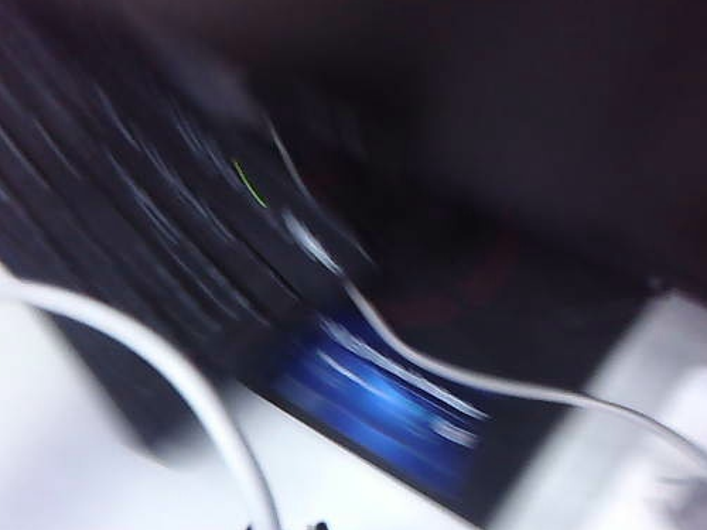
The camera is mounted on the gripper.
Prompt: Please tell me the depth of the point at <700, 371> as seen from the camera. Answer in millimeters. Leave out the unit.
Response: 314

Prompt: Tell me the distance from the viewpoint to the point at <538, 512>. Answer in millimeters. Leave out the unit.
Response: 309

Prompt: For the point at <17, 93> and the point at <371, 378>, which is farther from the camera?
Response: point at <17, 93>

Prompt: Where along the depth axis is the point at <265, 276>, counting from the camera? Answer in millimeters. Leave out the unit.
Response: 346

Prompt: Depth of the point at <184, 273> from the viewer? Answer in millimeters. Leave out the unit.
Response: 357

